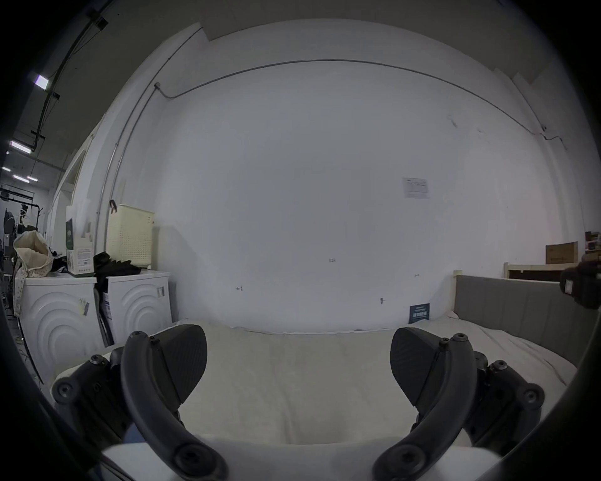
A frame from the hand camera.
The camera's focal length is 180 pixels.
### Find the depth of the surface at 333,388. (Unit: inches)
18.6in.

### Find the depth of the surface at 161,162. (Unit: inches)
54.2in.

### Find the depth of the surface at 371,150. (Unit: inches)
45.8in.

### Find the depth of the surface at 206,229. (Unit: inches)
48.7in.

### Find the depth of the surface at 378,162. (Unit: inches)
45.3in.

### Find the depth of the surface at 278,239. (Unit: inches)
46.0in.

